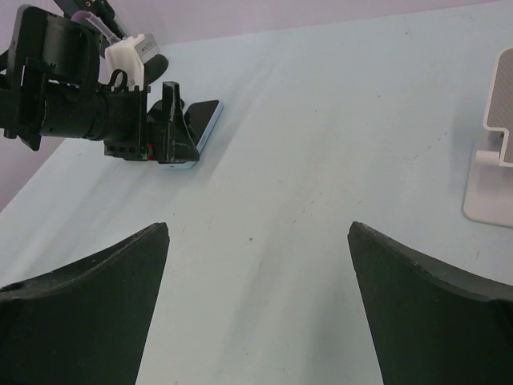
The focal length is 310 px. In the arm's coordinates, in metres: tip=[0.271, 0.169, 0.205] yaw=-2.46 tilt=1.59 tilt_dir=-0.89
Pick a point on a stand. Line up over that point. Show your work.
Stand: pixel (490, 152)
Going straight down, the gripper lands at: (337, 337)
Gap right in the picture ~ 0.157 m
Gap up in the picture ~ 0.105 m
Picture right, in the arm's axes = (cos(yaw), sin(yaw)) = (cos(-2.46), sin(-2.46)) = (-0.777, -0.630)
Picture up, in the arm's axes = (-sin(yaw), cos(yaw)) = (0.630, -0.777)
Move = gap right * picture right + gap up * picture up = 0.157 * (-0.777, -0.630) + 0.105 * (0.630, -0.777) = (-0.056, -0.180) m
Target = tip + move = (0.271, 0.169) + (-0.056, -0.180) = (0.215, -0.011) m
Length of the move = sqrt((-0.056)**2 + (-0.180)**2) = 0.189 m
Lined up to begin with (within 0.02 m)? 0.189 >= 0.02, so no
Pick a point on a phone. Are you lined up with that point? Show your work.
Phone: pixel (205, 123)
Going straight down, the gripper lands at: (337, 337)
Gap right in the picture ~ -0.162 m
Gap up in the picture ~ 0.350 m
Picture right, in the arm's axes = (cos(yaw), sin(yaw)) = (cos(-2.46), sin(-2.46)) = (-0.777, -0.630)
Picture up, in the arm's axes = (-sin(yaw), cos(yaw)) = (0.630, -0.777)
Move = gap right * picture right + gap up * picture up = -0.162 * (-0.777, -0.630) + 0.350 * (0.630, -0.777) = (0.346, -0.170) m
Target = tip + move = (0.271, 0.169) + (0.346, -0.170) = (0.617, -0.001) m
Length of the move = sqrt(0.346**2 + (-0.170)**2) = 0.386 m
Lined up (within 0.02 m)? 0.386 >= 0.02, so no
